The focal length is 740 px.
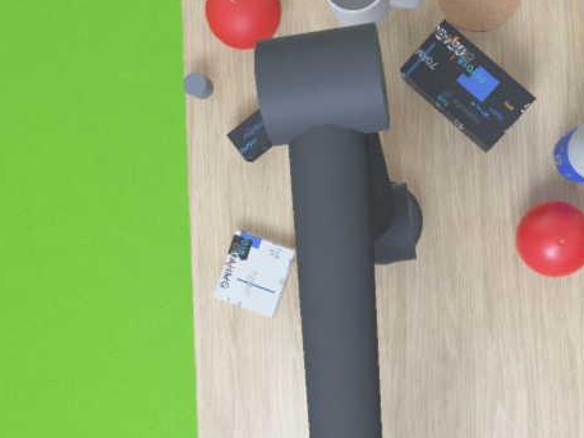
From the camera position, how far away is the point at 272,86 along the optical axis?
0.462 m

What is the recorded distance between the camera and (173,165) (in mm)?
1530

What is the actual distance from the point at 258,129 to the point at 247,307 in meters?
0.202

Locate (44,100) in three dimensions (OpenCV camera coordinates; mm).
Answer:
(-518, -250, 1580)

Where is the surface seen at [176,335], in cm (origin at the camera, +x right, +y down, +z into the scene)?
(-23.4, 23.7, 153.7)

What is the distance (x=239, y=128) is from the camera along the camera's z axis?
2.736ft

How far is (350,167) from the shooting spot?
1.580ft

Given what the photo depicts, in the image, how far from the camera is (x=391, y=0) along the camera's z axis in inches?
31.69

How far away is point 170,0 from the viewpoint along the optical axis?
152.2 cm

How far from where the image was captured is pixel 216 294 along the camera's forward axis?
853mm

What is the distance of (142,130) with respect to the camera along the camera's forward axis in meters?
1.540

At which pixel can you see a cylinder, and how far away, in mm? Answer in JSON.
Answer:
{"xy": [198, 86], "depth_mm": 844}
